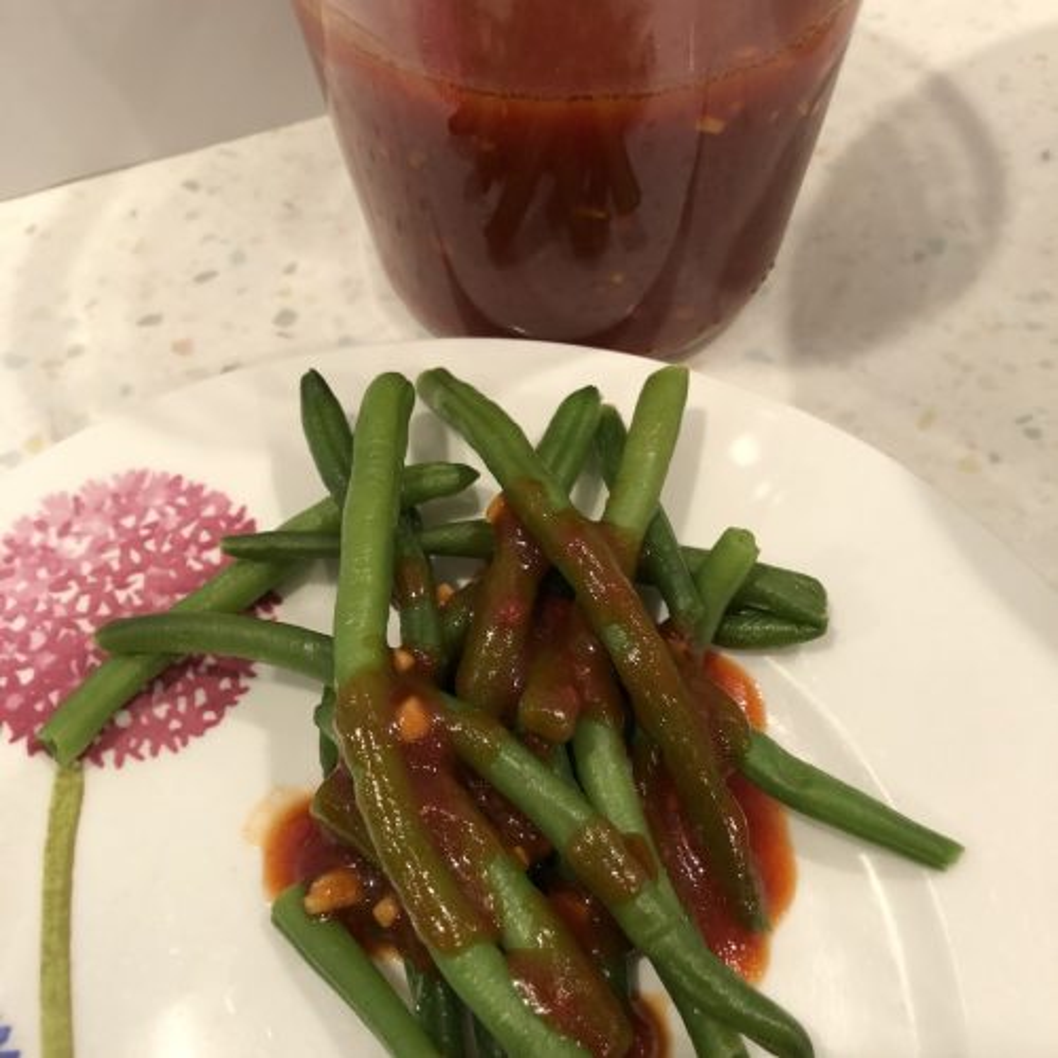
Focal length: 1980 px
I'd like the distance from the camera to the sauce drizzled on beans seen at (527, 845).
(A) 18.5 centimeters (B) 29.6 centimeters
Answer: B
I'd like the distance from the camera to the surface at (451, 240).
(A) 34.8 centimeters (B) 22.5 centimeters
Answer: A
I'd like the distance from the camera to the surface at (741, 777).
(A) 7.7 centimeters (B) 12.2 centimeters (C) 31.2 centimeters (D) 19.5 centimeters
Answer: C
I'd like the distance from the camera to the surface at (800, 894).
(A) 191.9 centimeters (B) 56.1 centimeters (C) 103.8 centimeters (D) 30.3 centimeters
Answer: D
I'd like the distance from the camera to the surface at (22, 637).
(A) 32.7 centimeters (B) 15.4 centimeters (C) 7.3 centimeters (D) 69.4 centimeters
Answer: A
